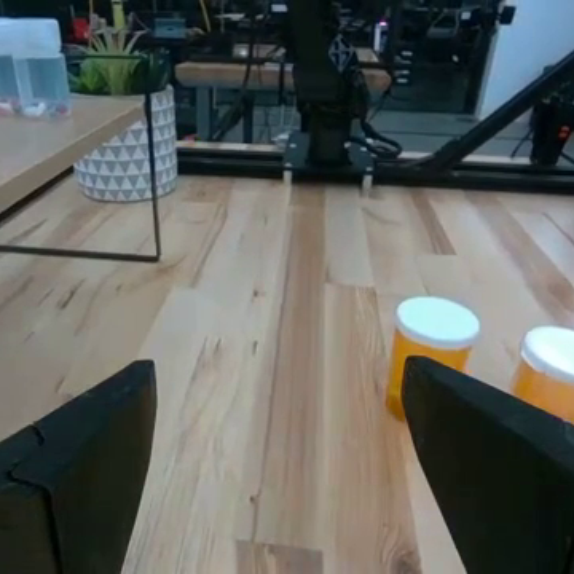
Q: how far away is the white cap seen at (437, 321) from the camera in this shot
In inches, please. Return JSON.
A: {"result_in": 11.2}
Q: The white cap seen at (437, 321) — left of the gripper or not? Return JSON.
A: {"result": false}
